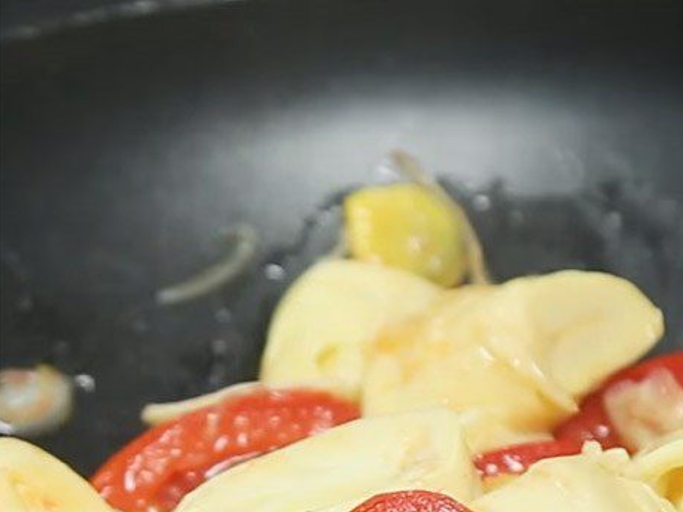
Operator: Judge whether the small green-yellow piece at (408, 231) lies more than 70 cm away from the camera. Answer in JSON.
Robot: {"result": false}
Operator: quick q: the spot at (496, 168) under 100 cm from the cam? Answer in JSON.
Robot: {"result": true}
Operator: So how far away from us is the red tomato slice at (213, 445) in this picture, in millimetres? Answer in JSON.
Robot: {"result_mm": 505}
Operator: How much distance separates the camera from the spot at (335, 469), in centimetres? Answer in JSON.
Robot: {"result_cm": 46.8}
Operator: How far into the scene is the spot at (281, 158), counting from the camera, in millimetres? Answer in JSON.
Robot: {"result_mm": 564}
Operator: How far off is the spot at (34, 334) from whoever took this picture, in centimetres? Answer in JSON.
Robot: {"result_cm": 53.8}
